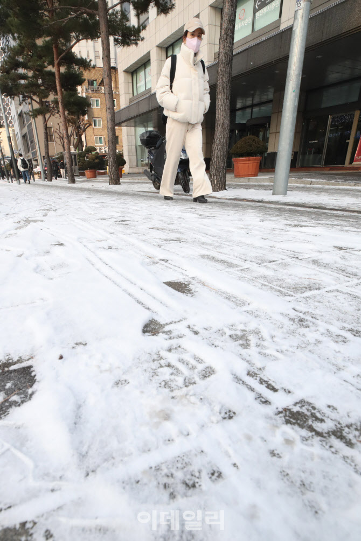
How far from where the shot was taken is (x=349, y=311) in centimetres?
112

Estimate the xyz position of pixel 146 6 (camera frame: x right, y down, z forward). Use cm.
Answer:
(-117, -902, 1021)

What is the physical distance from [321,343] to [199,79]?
4101mm

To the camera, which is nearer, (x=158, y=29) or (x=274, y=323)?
(x=274, y=323)

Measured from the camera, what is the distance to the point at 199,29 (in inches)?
144

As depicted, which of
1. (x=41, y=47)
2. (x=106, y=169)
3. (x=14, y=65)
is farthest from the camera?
(x=106, y=169)

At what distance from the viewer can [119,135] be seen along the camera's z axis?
45.9 m

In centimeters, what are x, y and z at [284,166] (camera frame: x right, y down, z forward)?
(176, -176, 506)

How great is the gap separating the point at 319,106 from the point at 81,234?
43.8 ft

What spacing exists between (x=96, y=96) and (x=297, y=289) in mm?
47540

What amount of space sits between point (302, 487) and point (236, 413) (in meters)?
0.18

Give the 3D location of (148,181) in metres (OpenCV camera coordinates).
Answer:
(-1.45, -4.04, 13.51)

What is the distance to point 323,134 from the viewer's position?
12.4 m

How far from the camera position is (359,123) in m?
11.1

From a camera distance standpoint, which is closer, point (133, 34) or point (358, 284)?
point (358, 284)

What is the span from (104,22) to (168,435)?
39.5 feet

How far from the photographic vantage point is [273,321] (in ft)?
3.47

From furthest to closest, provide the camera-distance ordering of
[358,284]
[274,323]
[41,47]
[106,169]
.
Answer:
[106,169]
[41,47]
[358,284]
[274,323]

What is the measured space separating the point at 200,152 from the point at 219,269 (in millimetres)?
3149

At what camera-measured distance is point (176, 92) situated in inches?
157

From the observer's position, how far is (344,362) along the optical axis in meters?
0.84

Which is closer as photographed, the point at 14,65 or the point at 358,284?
the point at 358,284

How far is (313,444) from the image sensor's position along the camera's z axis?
604 mm
